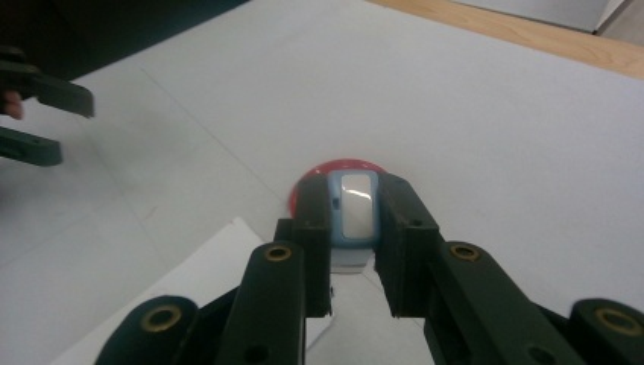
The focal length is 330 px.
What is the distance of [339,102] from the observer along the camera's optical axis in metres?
0.32

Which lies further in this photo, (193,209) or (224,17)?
(224,17)

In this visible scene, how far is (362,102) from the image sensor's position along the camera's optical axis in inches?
12.45

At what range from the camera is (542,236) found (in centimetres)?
20.6

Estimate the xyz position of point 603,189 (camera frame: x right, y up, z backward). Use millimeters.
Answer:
(191, -5, -221)

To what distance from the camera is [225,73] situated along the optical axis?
1.259 feet

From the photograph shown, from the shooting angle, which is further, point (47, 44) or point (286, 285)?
point (47, 44)

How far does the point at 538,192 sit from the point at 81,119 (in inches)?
17.43

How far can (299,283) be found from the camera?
0.06 meters

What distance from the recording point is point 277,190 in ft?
0.85

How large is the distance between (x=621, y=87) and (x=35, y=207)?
1.696 ft

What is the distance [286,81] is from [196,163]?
13.4cm

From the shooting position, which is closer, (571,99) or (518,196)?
(518,196)

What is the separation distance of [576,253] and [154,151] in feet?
1.11

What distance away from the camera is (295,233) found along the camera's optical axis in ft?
0.25

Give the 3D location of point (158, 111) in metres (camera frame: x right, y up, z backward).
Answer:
(-0.174, 0.075, -0.352)

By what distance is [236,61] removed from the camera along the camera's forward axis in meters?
0.40

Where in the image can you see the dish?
(342, 168)
